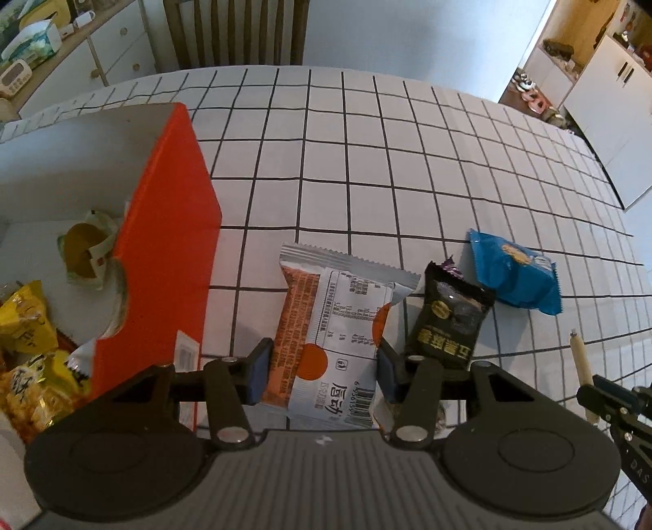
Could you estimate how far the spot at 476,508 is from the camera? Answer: 36 mm
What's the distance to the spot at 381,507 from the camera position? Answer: 40 mm
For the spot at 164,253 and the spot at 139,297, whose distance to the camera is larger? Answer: The spot at 164,253
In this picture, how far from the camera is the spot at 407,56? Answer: 799 mm
